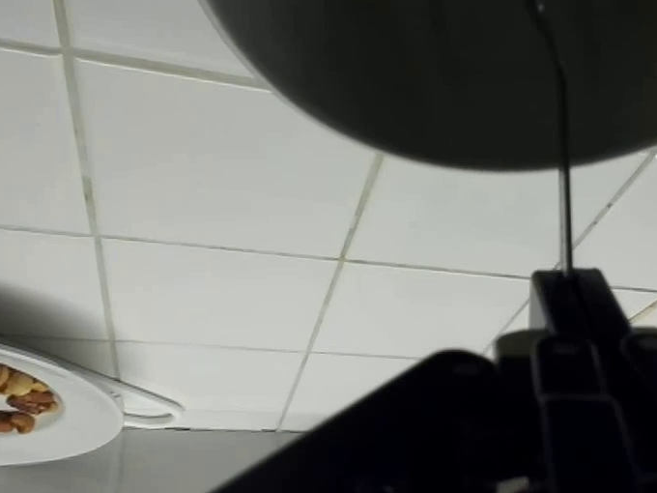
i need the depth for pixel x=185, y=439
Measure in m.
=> 0.574
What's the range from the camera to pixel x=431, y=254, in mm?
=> 351
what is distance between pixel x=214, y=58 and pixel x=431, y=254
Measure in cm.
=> 15.2
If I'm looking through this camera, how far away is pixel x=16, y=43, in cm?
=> 24.9
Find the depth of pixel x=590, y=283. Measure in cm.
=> 15.1
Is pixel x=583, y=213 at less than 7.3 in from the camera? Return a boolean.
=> False
